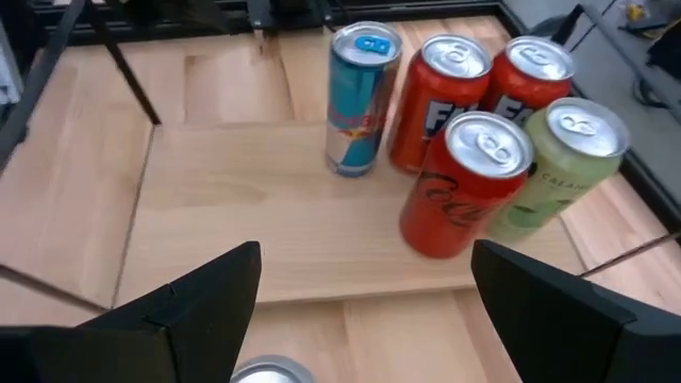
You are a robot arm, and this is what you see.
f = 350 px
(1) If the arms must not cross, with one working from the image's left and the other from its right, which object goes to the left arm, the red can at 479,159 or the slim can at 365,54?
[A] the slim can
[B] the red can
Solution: [A] the slim can
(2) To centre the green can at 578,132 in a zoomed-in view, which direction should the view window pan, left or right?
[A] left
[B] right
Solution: [B] right
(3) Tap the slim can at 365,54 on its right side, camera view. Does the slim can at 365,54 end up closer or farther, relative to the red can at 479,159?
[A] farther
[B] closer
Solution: [A] farther
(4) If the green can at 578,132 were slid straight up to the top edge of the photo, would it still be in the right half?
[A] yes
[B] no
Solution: [A] yes
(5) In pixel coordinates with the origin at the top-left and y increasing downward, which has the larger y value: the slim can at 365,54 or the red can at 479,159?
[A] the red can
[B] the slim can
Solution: [A] the red can
